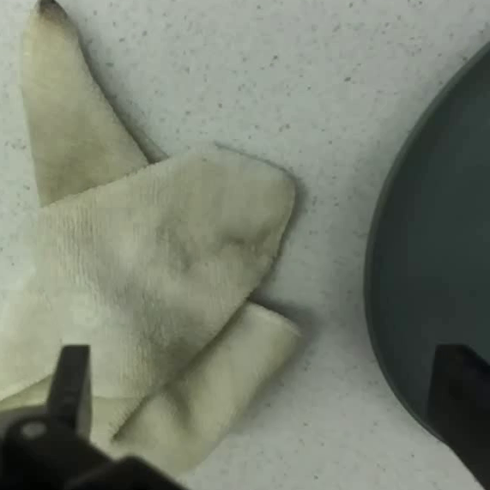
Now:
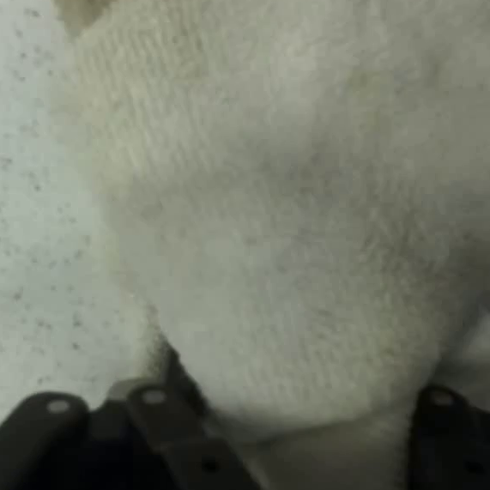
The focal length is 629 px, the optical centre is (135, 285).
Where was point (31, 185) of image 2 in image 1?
[5, 259]
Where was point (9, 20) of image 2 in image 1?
[10, 186]
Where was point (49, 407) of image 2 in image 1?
on the gripper
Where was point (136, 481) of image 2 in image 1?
on the gripper
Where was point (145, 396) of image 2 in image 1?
on the gripper
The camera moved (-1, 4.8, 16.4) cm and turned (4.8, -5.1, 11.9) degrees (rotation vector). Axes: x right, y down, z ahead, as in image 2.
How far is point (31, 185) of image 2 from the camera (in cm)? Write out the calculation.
Match in image 1: (5, 259)
Lens distortion: small
Without the rotation = (5, 259) rotated by (-4.8, 5.1, -11.9) degrees = (65, 333)
Shift in y = 333 − 185 = 148 px
Pixels from centre = 333 − 285 = 48 px
Depth = (focal length × move down − pixels from centre × move ahead) / shift = (629 × 4.8 − 48 × 16.4) / 148 = (3019.2 − 787.2) / 148 = 2232 / 148 = 15.1 cm
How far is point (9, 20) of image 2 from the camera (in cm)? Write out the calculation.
Match in image 1: (10, 186)
Lens distortion: small
Without the rotation = (10, 186) rotated by (-4.8, 5.1, -11.9) degrees = (56, 262)
Shift in y = 262 − 20 = 242 px
Pixels from centre = 262 − 285 = -23 px
Depth = (focal length × move down − pixels from centre × move ahead) / shift = (629 × 4.8 − (-23) × 16.4) / 242 = (3019.2 − (-377.2)) / 242 = 3396.4 / 242 = 14.0 cm
